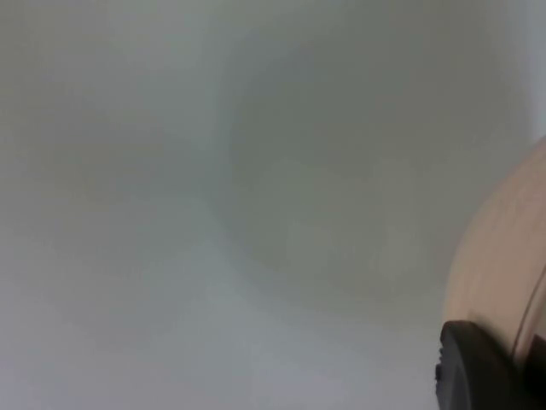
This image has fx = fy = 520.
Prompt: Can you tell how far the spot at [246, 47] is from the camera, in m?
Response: 0.198 m or so.

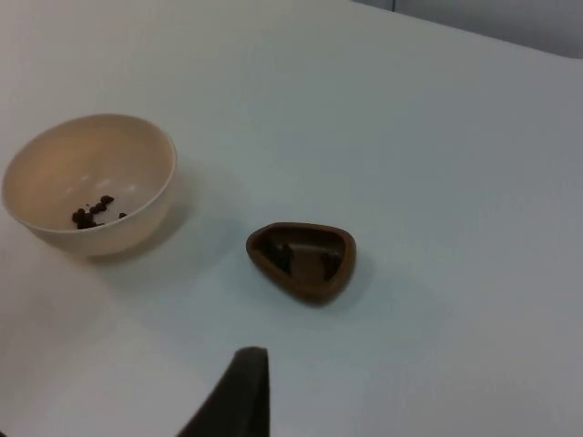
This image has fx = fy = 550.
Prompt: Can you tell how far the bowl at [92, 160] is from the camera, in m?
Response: 0.534 m or so.

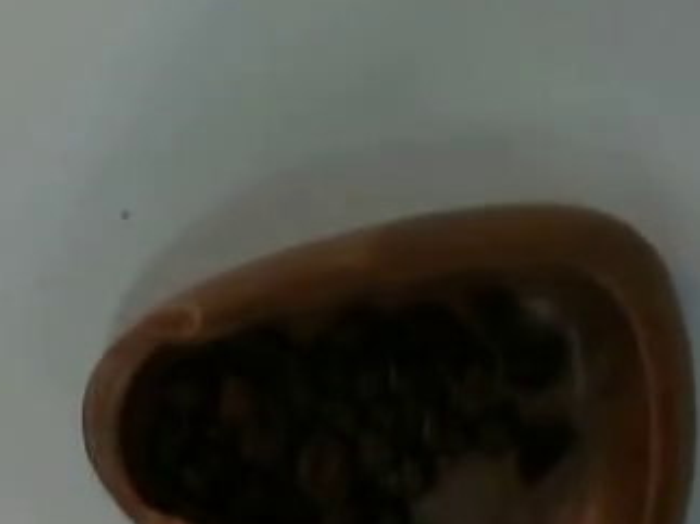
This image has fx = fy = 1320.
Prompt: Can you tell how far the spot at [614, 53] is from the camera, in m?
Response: 0.226 m or so.

